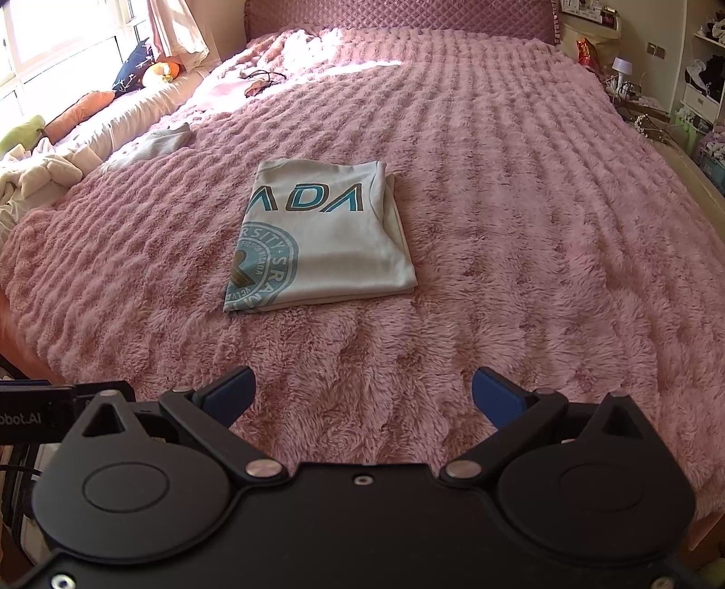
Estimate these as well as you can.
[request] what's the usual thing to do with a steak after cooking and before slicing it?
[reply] let it rest a few minutes
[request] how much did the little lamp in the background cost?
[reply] i can't tell its price from a photo.
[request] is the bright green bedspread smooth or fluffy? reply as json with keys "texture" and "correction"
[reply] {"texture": "fluffy", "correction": "the bedspread is pink, not bright green"}
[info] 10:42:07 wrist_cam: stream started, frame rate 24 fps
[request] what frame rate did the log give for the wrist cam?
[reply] the log gave a frame rate of 24 fps.
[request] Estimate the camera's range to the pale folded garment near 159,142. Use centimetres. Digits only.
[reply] 83.8
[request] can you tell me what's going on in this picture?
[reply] a robot gripper with open jaws faces a bed in a sunlit room, with a folded printed garment lying on the cover.
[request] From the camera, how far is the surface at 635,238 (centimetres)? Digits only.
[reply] 41.5
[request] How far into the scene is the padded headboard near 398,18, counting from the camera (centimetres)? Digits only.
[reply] 149.5
